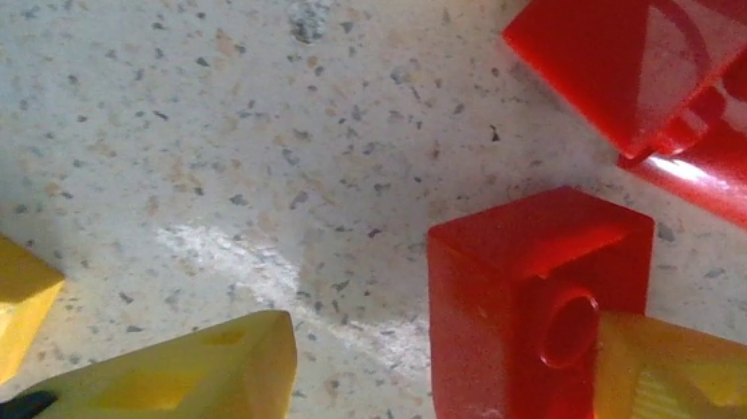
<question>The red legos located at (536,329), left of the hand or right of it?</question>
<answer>My answer: right.</answer>
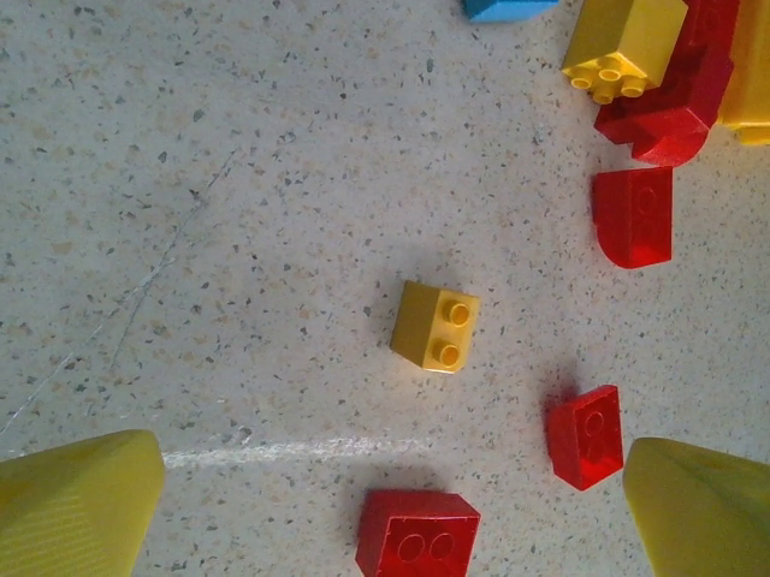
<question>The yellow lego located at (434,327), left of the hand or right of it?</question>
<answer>My answer: right.</answer>
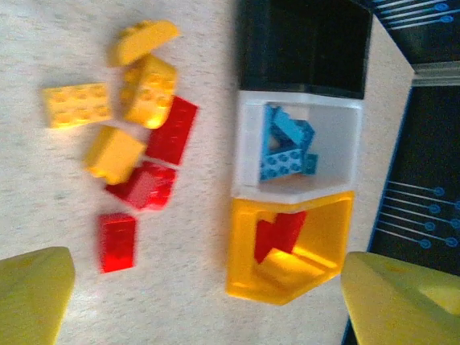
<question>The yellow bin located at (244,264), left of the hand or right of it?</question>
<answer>My answer: right.</answer>
